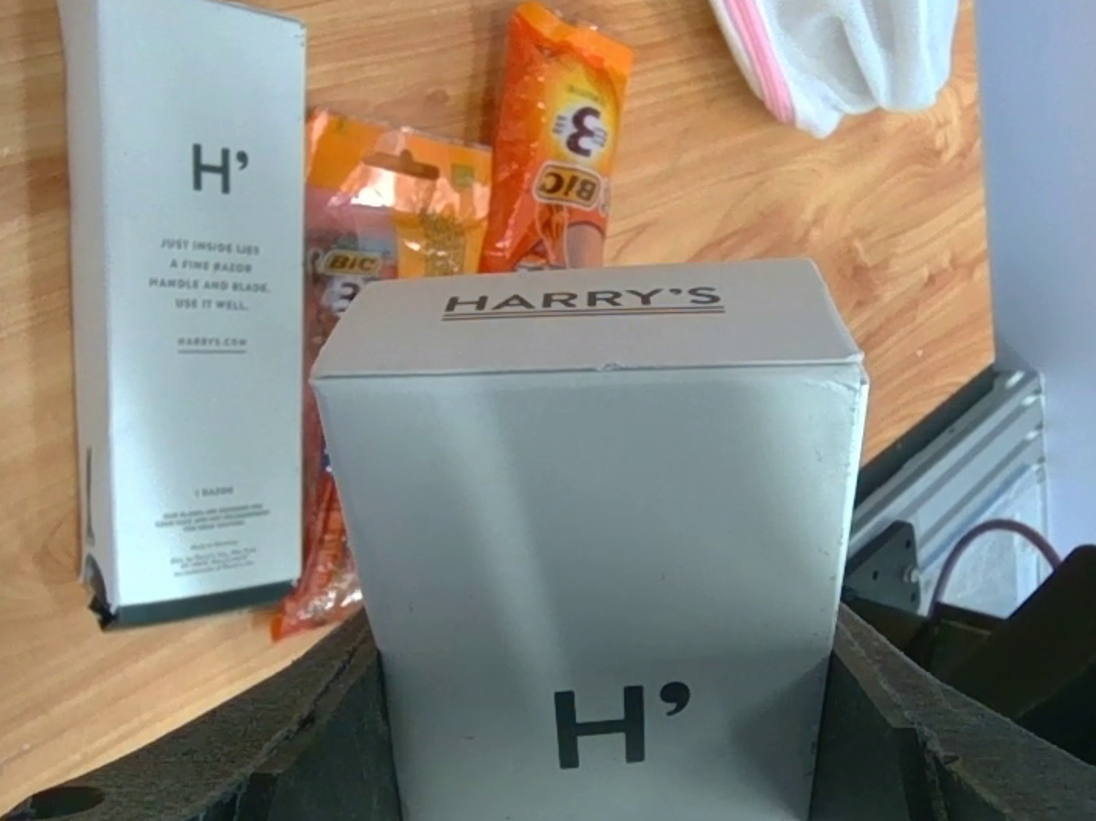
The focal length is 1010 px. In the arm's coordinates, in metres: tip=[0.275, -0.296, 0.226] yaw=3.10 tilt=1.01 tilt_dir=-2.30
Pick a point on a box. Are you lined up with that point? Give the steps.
Box: pixel (593, 424)
Spot straight below the gripper: (150, 472)
Gap right in the picture ≈ -0.034 m (measured parallel to the ground, though from here the point appears right of the landing spot)
Gap up in the picture ≈ 0.033 m
Picture right, in the arm's axes = (cos(yaw), sin(yaw)) = (cos(3.10), sin(3.10)) = (-0.999, 0.042)
Picture up, in the arm's axes = (-sin(yaw), cos(yaw)) = (-0.042, -0.999)
Move = gap right * picture right + gap up * picture up = -0.034 * (-0.999, 0.042) + 0.033 * (-0.042, -0.999) = (0.033, -0.034) m
Goal = tip + move = (0.275, -0.296) + (0.033, -0.034) = (0.308, -0.330) m
Length of the move = sqrt(0.033^2 + (-0.034)^2) = 0.047 m
Lined up (within 0.02 m)? 0.047 >= 0.02, so no
